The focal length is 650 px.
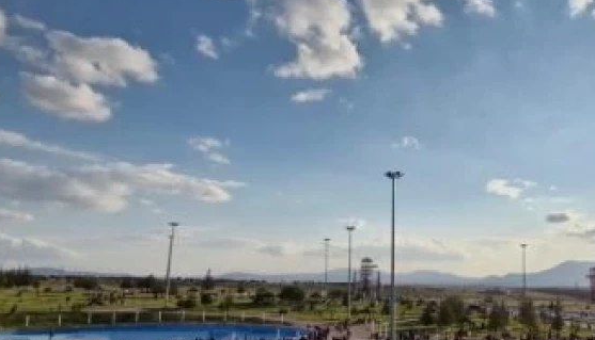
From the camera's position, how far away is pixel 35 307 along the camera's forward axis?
6797cm

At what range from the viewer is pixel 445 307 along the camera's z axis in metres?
60.7

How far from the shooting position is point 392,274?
38.9 metres

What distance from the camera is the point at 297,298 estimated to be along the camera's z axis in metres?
81.6

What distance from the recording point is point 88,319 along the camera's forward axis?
194 ft

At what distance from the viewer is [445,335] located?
154 ft

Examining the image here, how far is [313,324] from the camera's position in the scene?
5919cm

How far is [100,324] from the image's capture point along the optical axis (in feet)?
194
